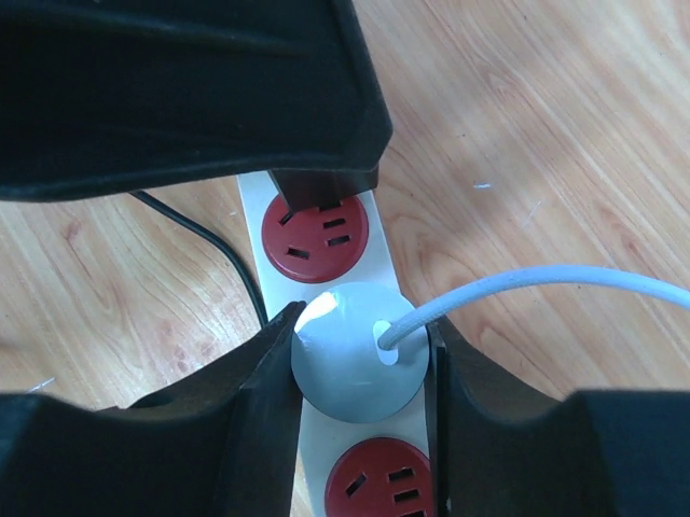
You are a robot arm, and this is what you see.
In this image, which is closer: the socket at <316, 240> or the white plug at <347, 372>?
The white plug
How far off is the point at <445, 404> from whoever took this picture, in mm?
72mm
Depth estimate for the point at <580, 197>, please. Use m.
0.181m
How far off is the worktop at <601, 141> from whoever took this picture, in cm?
18.4cm
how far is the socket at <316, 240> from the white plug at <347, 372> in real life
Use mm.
50mm
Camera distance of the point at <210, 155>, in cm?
8.0cm
